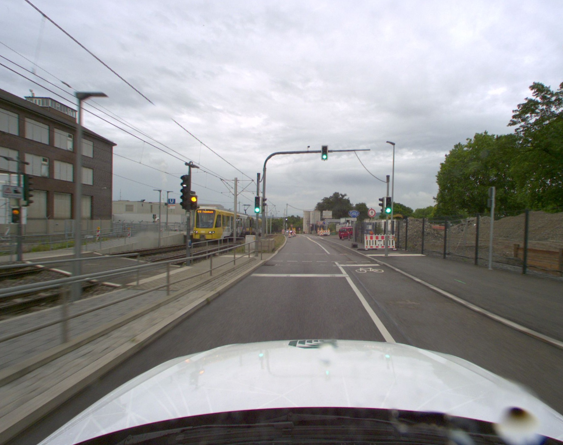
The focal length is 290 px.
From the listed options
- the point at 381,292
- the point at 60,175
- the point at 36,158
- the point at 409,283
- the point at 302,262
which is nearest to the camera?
the point at 381,292

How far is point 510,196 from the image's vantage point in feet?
211

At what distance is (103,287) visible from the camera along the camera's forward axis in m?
8.66

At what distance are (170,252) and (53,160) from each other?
3436 centimetres

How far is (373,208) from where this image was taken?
21.0 meters

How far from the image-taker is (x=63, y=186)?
45.7 metres

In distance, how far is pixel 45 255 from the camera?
52.6 feet

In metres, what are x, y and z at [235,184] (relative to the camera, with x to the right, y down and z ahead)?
(-5.19, -4.34, 35.13)

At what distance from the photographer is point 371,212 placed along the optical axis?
20879mm

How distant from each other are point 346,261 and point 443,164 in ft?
242

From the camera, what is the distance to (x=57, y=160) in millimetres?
44705

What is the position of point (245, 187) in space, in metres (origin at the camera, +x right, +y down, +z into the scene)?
(-3.99, -3.97, 34.90)

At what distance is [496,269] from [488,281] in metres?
2.98

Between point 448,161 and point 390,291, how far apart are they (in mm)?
76246

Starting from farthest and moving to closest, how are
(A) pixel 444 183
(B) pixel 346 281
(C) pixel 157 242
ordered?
(A) pixel 444 183, (C) pixel 157 242, (B) pixel 346 281

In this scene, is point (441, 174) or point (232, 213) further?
point (441, 174)

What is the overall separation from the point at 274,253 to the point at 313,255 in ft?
8.03

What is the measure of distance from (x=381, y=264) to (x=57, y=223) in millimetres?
48713

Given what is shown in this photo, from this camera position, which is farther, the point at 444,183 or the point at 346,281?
the point at 444,183

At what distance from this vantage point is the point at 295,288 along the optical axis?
7530 mm

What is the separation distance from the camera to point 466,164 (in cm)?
7462

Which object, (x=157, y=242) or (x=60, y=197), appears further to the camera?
(x=60, y=197)

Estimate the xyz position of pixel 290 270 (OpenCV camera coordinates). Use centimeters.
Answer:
(40, 173, 1076)
